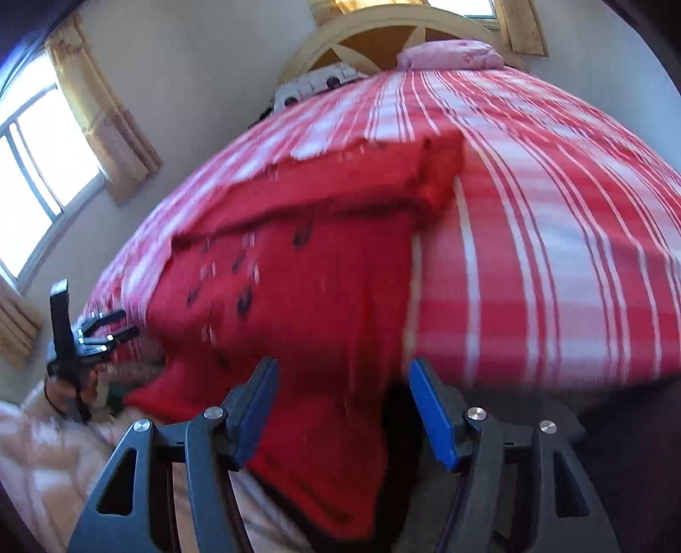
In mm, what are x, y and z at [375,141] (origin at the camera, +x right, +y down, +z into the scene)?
(48, -228, 343)

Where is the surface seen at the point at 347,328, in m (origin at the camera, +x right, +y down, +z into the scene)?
(0.003, 0.024, 0.177)

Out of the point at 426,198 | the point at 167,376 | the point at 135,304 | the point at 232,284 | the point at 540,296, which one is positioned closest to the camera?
the point at 540,296

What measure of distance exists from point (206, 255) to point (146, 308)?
13.8 centimetres

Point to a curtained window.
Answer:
(38,161)

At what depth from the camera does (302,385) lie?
0.21 metres

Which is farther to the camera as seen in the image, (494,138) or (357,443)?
(494,138)

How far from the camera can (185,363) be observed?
0.29m

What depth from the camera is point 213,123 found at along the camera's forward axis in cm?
163.4

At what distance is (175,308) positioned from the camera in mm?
275

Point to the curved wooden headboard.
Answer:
[383,25]

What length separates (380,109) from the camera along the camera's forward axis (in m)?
0.53

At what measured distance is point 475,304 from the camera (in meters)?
0.16

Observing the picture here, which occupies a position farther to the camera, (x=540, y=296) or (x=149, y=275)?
(x=149, y=275)

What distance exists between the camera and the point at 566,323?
0.12 metres

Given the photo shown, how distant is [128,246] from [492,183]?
890mm

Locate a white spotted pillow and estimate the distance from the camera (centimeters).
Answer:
(315, 86), 115.4 centimeters

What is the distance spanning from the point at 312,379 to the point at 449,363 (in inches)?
4.22

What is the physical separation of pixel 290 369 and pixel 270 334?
0.03 meters

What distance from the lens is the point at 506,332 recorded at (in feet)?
0.47

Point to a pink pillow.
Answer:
(450,53)
